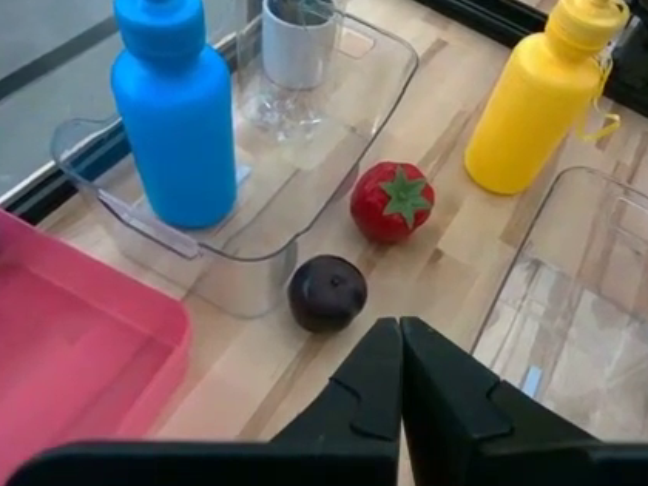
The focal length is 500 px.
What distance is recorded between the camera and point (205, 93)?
31.4 centimetres

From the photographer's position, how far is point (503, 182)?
46.3 centimetres

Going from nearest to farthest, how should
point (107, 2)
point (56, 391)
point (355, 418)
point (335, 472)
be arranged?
point (335, 472), point (355, 418), point (56, 391), point (107, 2)

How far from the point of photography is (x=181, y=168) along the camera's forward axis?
35.1cm

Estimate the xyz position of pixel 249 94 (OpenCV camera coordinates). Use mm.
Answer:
(-74, -148, 508)

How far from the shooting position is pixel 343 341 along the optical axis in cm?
38.1

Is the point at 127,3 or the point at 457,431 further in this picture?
the point at 127,3

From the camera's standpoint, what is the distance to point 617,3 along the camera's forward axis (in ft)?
1.113

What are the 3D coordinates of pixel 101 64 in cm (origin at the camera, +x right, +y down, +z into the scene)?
(-75.5, -60.8, 174.3)

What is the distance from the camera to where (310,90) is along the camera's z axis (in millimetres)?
522

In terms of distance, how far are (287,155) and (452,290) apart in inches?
7.75

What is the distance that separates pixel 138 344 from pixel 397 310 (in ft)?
0.642

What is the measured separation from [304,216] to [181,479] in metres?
0.404

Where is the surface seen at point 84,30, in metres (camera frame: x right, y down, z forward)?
(-0.850, -0.757, 1.826)

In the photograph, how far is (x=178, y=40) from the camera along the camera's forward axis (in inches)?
11.15

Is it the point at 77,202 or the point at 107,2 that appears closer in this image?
the point at 77,202

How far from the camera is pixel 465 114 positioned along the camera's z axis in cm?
53.4

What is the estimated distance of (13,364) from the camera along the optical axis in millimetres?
346

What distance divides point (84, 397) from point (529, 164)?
0.399m

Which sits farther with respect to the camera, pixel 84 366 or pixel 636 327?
pixel 636 327

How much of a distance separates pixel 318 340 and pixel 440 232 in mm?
153

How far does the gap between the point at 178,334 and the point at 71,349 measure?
0.079 metres

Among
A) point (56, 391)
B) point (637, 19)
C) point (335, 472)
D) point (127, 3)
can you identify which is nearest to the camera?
point (335, 472)
